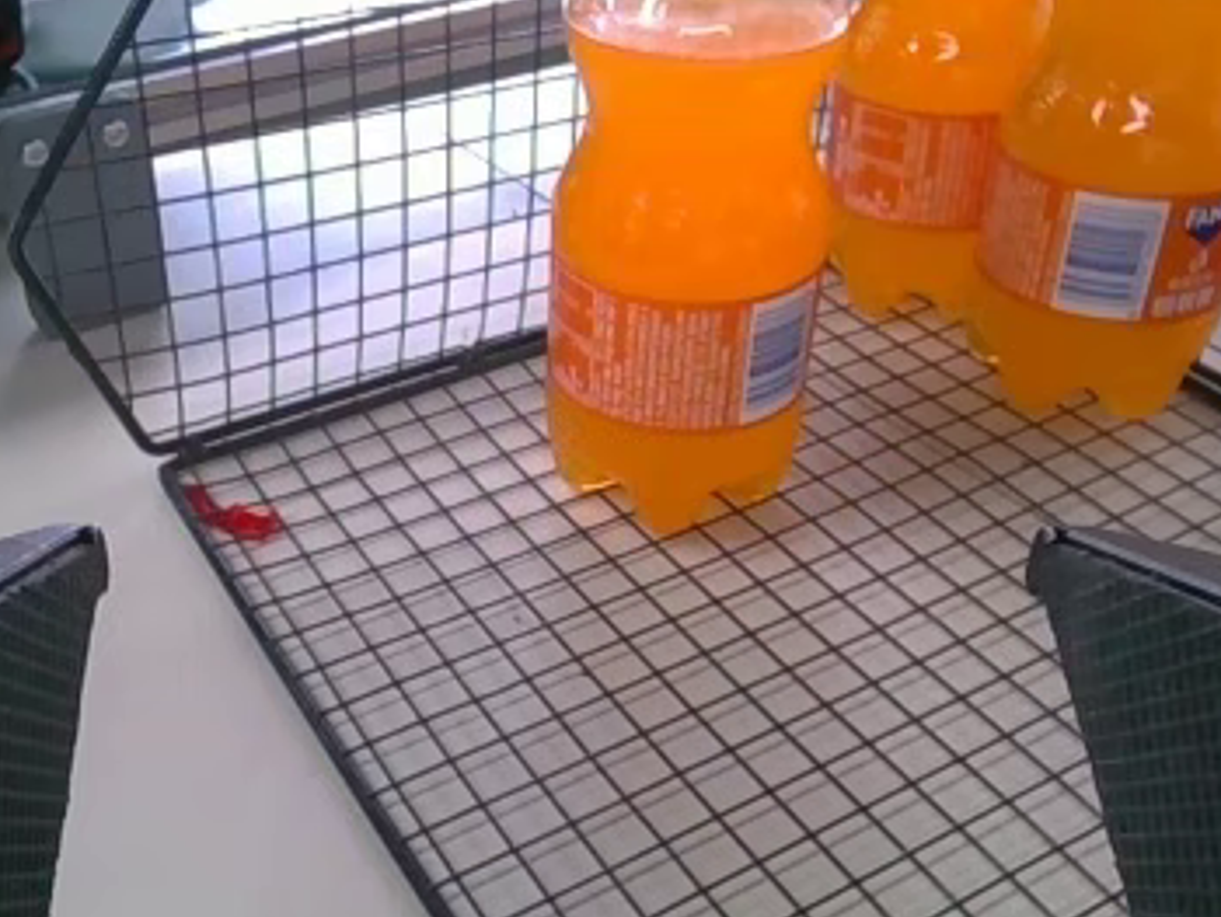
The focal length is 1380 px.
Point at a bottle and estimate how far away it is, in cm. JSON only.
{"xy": [709, 12], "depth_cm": 27.1}
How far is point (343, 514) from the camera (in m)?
0.347
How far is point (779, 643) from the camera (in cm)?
29.9
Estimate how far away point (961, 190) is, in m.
0.369
